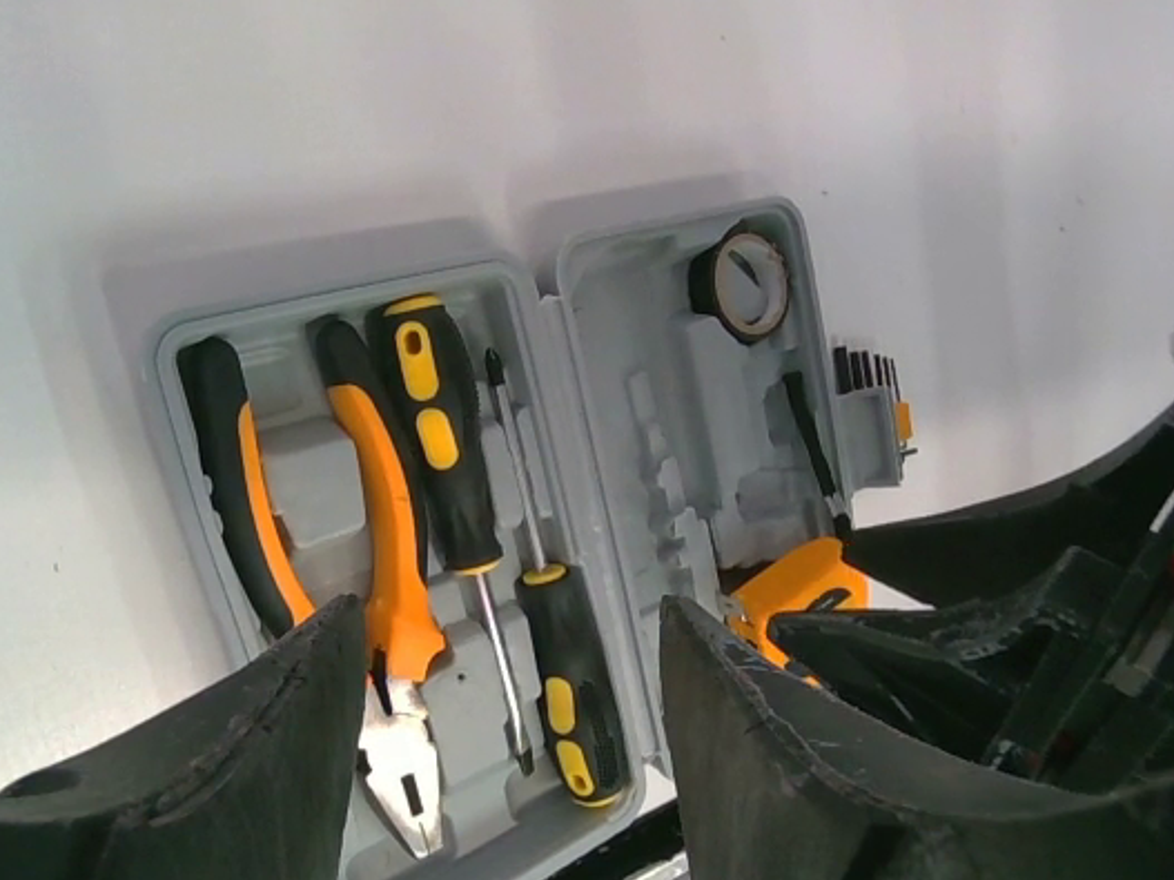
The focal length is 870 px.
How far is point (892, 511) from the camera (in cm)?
41.0
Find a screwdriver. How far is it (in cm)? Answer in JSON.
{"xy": [584, 742], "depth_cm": 28.6}
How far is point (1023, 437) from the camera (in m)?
0.467
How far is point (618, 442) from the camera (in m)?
0.312
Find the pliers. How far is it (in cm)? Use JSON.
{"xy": [406, 638], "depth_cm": 25.3}
